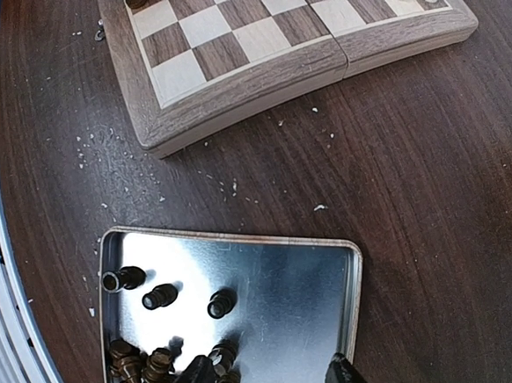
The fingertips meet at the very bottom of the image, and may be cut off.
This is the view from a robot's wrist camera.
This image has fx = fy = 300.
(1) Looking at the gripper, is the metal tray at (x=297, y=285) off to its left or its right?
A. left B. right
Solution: B
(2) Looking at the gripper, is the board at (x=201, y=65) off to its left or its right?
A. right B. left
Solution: B
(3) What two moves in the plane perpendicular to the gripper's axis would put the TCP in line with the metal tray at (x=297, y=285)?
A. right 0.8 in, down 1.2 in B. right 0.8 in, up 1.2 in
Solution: A
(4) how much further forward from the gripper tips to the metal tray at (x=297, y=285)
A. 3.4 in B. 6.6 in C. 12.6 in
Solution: A
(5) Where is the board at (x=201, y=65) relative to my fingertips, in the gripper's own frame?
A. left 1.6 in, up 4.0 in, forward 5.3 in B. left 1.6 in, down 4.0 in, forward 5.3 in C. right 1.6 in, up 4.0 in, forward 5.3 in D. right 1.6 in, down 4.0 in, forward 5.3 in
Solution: A
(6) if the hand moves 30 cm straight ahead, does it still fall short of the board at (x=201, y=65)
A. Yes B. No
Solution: B
